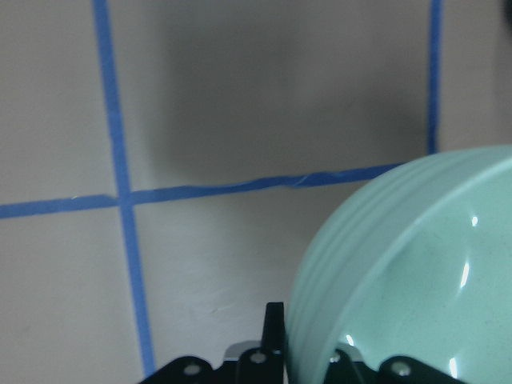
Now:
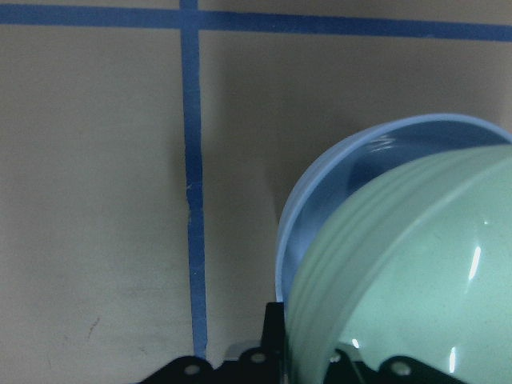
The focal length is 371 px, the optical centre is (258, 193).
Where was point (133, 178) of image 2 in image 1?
out of view
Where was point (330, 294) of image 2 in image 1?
moved
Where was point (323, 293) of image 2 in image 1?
moved
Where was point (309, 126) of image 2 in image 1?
out of view
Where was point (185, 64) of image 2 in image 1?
out of view
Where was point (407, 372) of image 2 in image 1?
on the gripper
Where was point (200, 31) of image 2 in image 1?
out of view
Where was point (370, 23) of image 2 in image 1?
out of view
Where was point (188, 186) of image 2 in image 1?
out of view
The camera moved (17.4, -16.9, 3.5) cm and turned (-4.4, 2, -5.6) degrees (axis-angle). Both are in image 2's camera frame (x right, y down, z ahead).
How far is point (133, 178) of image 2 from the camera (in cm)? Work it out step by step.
Same point in image 1: out of view, so can't triangulate
Estimated depth ≈ 22.1 cm
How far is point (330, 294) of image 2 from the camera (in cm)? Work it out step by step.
Same point in image 1: it moved, so can't triangulate
Estimated depth ≈ 11.5 cm
